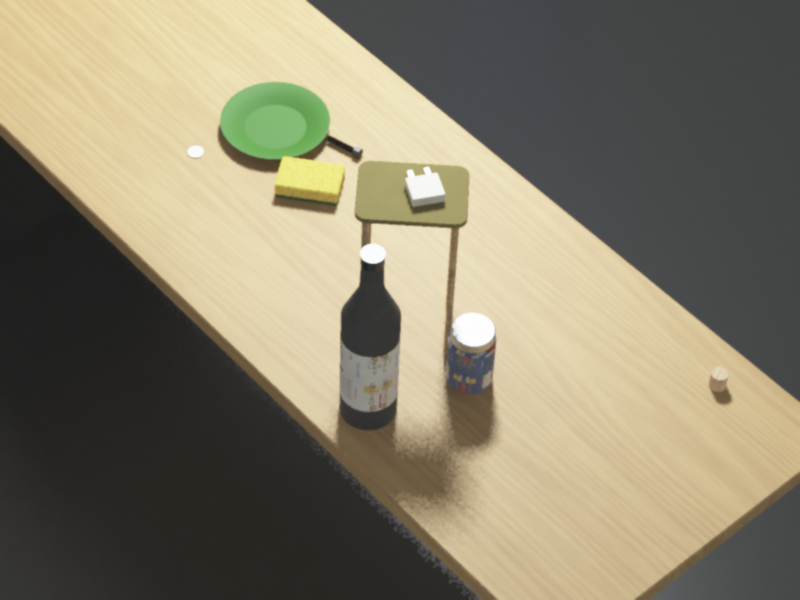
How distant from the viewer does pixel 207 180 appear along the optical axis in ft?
9.992

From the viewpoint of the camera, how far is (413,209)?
104.75 inches

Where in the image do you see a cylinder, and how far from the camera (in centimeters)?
(718, 379), 280.3 centimeters

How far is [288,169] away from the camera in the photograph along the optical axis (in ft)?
9.932

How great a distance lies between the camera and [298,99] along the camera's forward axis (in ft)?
10.313

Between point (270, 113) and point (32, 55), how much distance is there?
15.01 inches

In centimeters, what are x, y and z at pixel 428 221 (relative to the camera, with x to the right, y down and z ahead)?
(3.5, -9.8, 264.8)

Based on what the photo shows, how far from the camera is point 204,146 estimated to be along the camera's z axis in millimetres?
3090

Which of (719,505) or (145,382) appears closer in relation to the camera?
(719,505)

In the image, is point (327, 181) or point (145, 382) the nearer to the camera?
point (327, 181)

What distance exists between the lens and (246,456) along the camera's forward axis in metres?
3.492

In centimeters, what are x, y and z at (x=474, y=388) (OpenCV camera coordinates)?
(9.8, 11.6, 278.9)

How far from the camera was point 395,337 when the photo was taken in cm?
264.3

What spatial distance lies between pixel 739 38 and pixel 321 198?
1465 millimetres

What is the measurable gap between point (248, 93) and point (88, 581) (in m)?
0.811

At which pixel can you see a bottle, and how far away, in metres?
(369, 348), 2.635 metres

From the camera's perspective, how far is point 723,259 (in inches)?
149.96

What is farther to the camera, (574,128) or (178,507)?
(574,128)

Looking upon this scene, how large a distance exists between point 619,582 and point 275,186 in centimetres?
78.1
